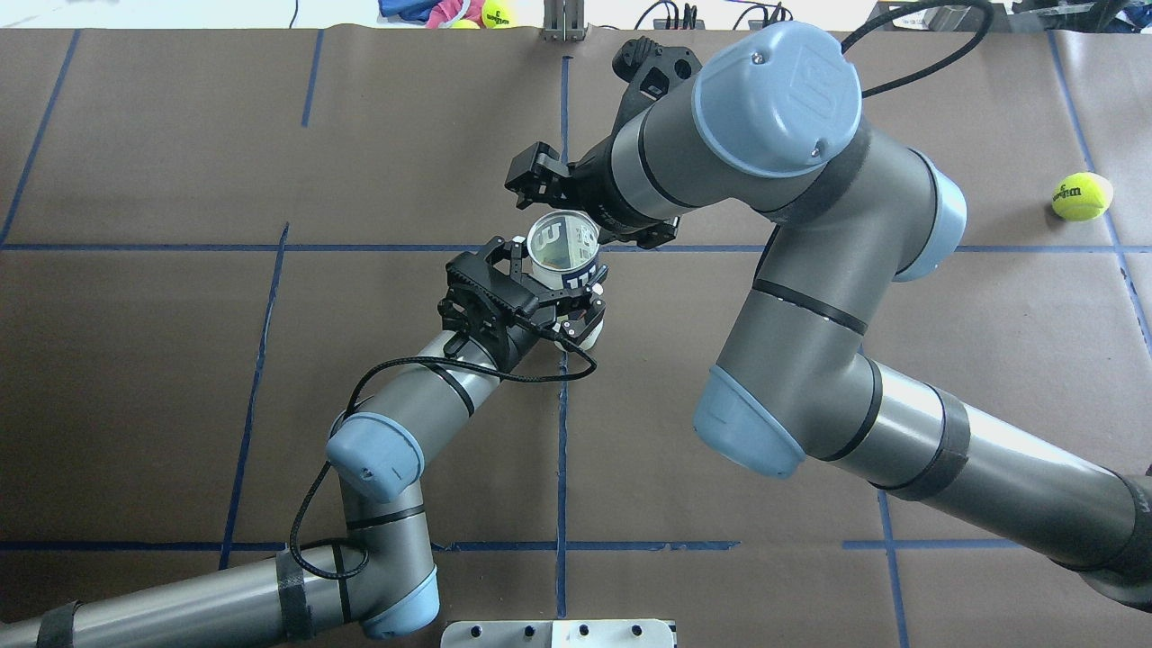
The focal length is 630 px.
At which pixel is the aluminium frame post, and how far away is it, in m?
(563, 20), 0.992 m
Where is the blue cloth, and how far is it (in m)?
(415, 12), 1.171 m
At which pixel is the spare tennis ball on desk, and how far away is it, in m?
(494, 13), 1.126 m
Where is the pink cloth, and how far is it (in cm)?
(445, 11), 116.3 cm
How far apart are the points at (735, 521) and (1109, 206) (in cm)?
69.1
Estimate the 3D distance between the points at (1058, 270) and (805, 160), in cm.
80.6
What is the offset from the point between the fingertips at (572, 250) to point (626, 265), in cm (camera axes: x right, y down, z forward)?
7.4, -0.1, 19.3
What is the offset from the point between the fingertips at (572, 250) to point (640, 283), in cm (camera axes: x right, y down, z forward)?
9.3, 2.5, 18.4
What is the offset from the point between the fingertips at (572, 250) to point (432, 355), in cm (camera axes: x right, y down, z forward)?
-12.3, 10.9, -13.7
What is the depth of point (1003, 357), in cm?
84.2
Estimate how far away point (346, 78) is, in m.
0.990
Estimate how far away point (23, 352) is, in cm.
82.9
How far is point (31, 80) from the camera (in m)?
0.986
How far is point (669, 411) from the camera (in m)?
0.819
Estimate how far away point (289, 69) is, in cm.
100.6
